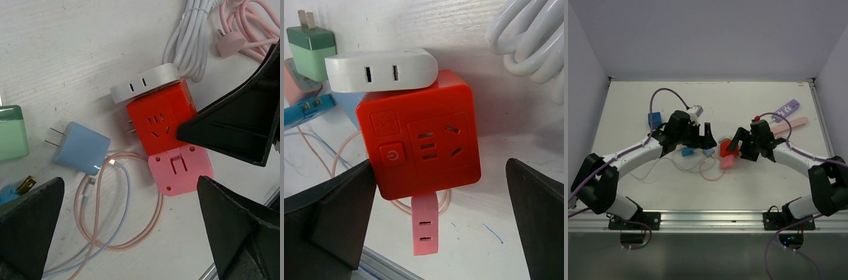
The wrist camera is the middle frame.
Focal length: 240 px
Q: Looking at the image, does the red cube socket located at (420, 137) sit to the right of the end effector?
A: No
Q: Which side of the fingers is the white plug located at (380, 69) on, and how far over, in cm? Positive means left.
A: 2.8
Q: Is the pink plug located at (425, 227) left or right of the robot hand?
A: left
Q: What depth would a depth sensor at the camera report for the pink plug located at (425, 227), in cm?
A: 15.5
